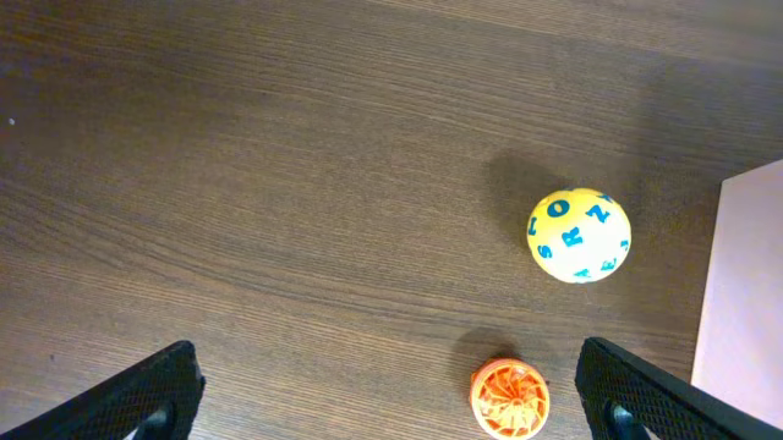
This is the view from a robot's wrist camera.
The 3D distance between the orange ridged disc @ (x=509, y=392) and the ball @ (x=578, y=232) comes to 115 millimeters.
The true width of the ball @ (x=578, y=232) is 63 millimeters.
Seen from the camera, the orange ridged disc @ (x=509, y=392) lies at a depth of 265 millimeters.
